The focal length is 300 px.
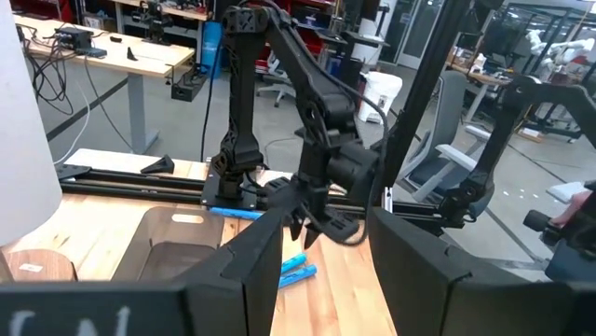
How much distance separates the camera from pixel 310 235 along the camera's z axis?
520 millimetres

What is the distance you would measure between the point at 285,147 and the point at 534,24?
426.1 cm

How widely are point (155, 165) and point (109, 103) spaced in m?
2.58

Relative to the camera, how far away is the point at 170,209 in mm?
564

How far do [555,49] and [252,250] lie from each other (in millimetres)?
5872

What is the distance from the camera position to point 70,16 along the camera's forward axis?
11.569 ft

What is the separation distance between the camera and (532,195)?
122.29 inches

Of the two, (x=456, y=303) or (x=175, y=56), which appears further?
(x=175, y=56)

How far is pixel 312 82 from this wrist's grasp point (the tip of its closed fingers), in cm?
35.9

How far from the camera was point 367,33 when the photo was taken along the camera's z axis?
3963mm

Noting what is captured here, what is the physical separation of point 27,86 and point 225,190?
0.42m

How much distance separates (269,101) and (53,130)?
7.706 feet

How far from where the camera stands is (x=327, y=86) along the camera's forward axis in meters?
0.45

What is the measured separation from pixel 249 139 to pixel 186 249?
25.5 centimetres

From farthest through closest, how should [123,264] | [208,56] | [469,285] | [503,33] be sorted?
1. [503,33]
2. [208,56]
3. [123,264]
4. [469,285]

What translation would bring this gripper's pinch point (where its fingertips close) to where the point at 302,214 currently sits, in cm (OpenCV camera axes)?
(-0.7, 4.7, 35.3)

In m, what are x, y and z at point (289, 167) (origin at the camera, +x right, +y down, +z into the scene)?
(-0.098, -0.028, 2.627)

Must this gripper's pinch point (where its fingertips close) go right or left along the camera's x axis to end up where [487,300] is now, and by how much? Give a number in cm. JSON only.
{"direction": "right", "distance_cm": 2.1}

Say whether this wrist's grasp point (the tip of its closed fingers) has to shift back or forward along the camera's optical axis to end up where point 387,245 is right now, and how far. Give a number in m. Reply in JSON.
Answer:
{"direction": "back", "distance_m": 0.021}

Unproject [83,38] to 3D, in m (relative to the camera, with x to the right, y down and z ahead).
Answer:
(-1.207, -0.733, 1.659)

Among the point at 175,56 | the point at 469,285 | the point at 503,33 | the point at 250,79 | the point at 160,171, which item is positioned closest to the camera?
the point at 469,285

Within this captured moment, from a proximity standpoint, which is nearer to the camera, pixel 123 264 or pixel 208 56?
pixel 123 264

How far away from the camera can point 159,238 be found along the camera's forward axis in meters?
0.57

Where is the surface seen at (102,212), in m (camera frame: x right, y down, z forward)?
(-0.406, 0.085, 0.615)

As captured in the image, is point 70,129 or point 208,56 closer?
point 70,129

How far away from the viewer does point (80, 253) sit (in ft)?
1.71

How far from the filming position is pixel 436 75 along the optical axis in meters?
0.59
